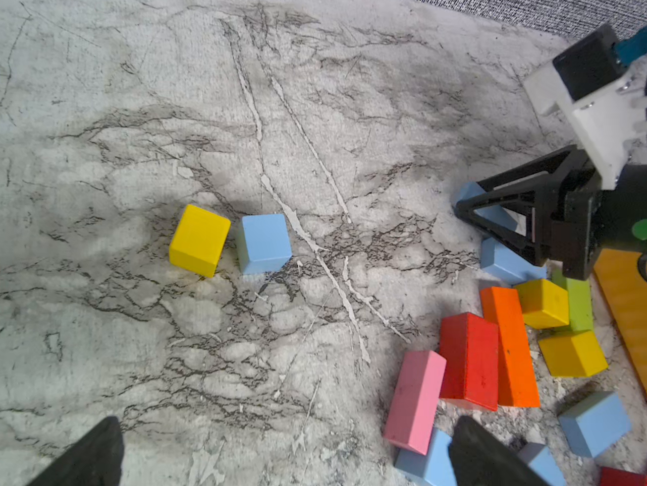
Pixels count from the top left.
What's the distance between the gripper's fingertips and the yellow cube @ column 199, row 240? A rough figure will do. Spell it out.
thirteen centimetres
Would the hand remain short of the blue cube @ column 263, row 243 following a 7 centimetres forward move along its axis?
yes
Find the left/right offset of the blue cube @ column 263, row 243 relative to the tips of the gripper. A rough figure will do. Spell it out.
left one centimetre
